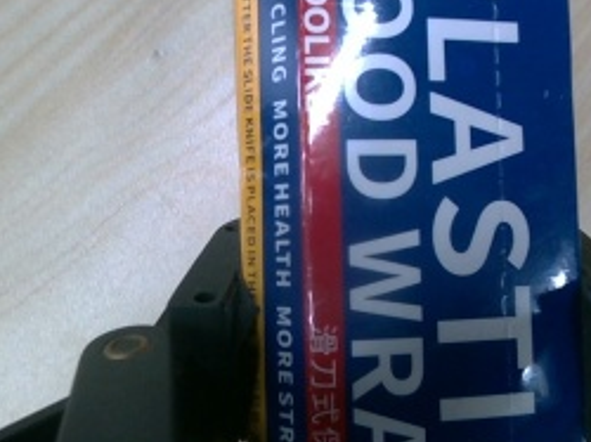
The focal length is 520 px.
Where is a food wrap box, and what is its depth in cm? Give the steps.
Location: (410, 206)
Edges: (241, 223), (574, 213)
Span in the image = sqrt((574 - 241)^2 + (223 - 213)^2) = 333 px
Actual span: about 4.3 cm
Depth = focal length * actual span / span in the image = 520 * 4.3 / 333 = 6.7 cm
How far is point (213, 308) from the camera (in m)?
0.06
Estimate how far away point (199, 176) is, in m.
0.12
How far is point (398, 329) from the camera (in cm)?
6.3
